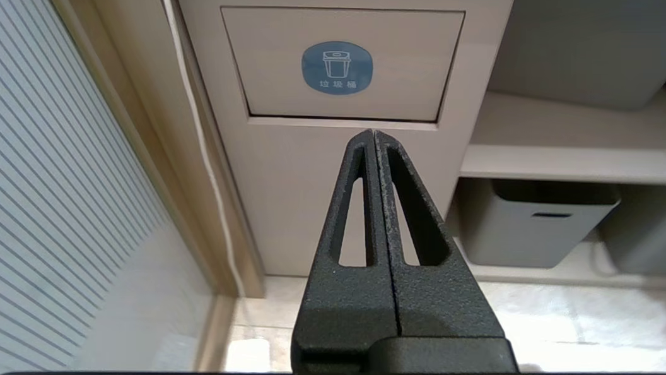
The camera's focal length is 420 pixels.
open gripper how much for the round blue sticker?
(A) 0.046 m (B) 0.205 m (C) 0.433 m (D) 0.097 m
(D) 0.097 m
Depth to the round blue sticker, please.
(A) 0.272 m (B) 2.473 m (C) 0.568 m (D) 1.185 m
(C) 0.568 m
